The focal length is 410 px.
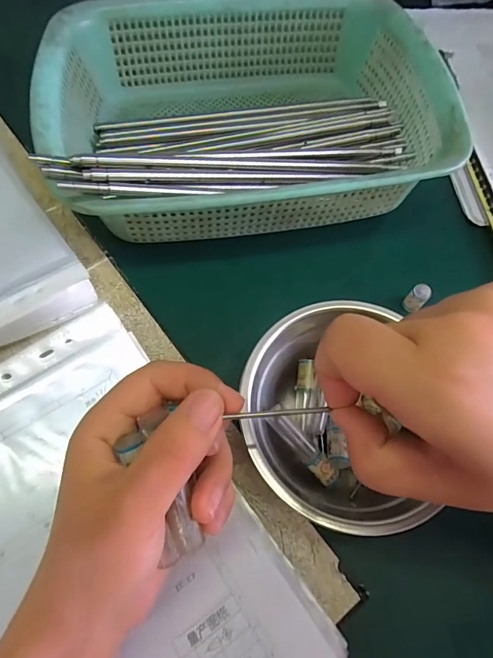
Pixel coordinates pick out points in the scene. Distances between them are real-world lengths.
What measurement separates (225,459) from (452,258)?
10.31 inches

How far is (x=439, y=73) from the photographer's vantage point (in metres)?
0.310

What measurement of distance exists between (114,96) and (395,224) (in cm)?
27.7

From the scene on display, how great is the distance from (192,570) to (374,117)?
0.355m

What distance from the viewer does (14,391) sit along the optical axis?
23.9 centimetres

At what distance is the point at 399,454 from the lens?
149mm

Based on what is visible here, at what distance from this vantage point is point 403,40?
33.2 centimetres

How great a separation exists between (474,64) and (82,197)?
0.427 m

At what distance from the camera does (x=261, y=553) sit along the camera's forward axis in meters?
0.216

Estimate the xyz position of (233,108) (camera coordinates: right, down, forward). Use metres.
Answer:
(-0.013, -0.214, 0.391)

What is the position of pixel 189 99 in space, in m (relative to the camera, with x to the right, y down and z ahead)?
(-0.056, -0.225, 0.396)

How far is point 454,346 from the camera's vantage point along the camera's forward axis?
12.7 centimetres

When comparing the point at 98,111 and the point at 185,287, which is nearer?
the point at 185,287

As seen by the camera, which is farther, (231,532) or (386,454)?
(231,532)

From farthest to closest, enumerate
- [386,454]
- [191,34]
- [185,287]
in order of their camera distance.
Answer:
[191,34]
[185,287]
[386,454]

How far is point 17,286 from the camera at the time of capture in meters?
0.276

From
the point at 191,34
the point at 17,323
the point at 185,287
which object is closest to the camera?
the point at 17,323

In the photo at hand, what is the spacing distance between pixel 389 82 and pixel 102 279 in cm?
30.1

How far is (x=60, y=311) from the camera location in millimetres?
287

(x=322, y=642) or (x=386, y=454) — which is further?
(x=322, y=642)

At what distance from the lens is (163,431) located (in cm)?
15.5

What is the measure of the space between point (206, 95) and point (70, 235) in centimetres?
19.9

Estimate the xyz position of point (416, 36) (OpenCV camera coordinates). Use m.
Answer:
(0.137, -0.236, 0.324)
